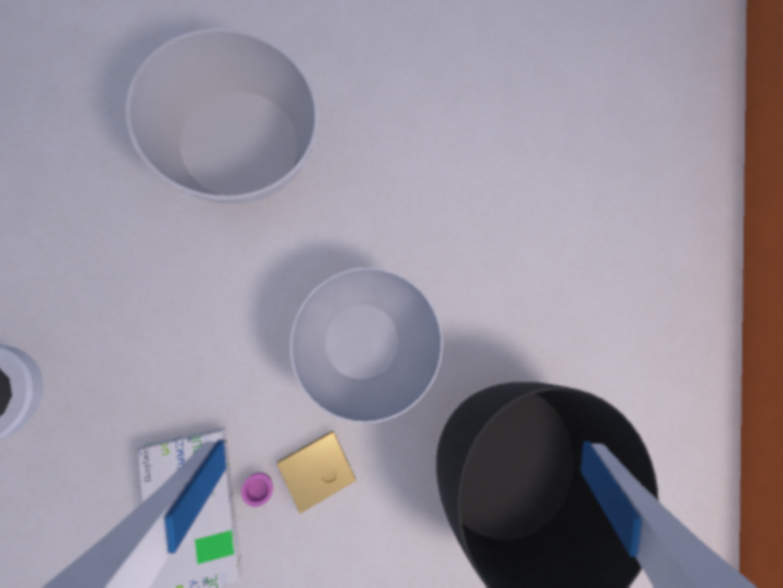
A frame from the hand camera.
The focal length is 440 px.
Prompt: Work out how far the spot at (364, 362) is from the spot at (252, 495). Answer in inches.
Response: 7

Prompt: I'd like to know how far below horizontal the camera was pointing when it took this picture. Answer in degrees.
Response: 80

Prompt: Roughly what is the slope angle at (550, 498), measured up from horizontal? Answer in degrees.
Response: 0

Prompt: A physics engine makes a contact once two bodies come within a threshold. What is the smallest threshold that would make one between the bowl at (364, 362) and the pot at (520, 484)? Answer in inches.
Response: 2

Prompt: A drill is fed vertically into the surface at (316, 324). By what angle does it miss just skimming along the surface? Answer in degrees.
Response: 33

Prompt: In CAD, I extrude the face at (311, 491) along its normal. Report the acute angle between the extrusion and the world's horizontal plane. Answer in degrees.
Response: 90

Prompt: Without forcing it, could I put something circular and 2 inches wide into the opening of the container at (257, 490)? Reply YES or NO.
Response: NO

